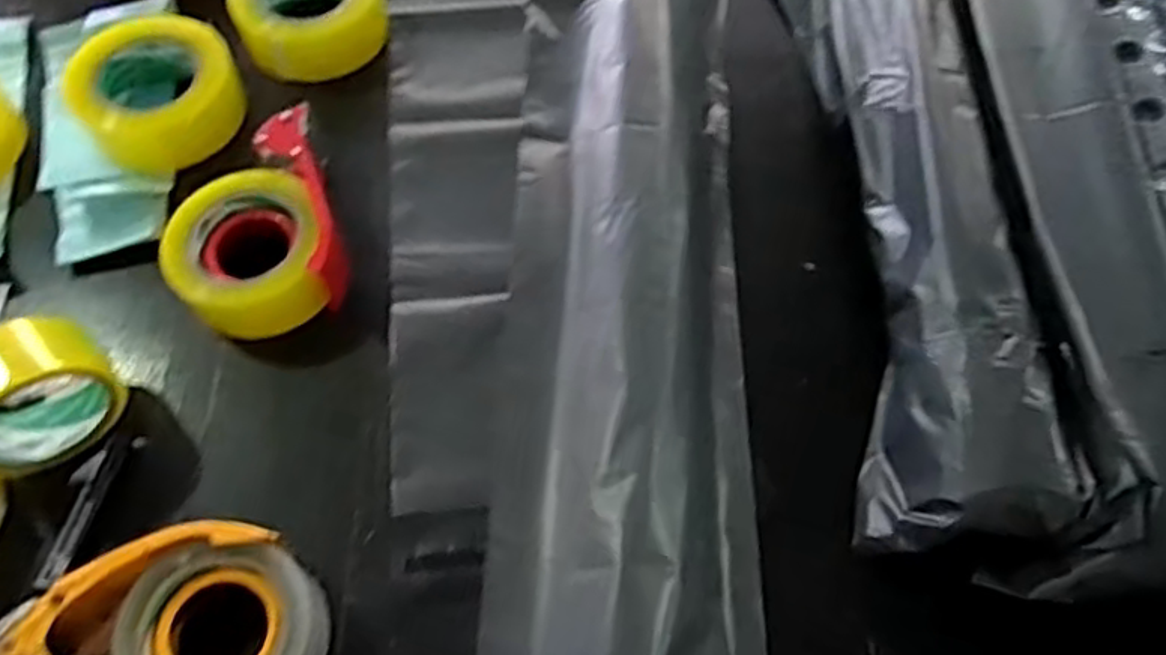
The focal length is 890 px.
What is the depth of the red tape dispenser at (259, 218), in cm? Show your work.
Edges: (260, 125), (311, 321)
Physical span: about 15.4 cm
Span in the image = sqrt((311 - 260)^2 + (321 - 125)^2) = 203 px
Depth = focal length * physical span / span in the image = 890 * 15.4 / 203 = 67.5 cm
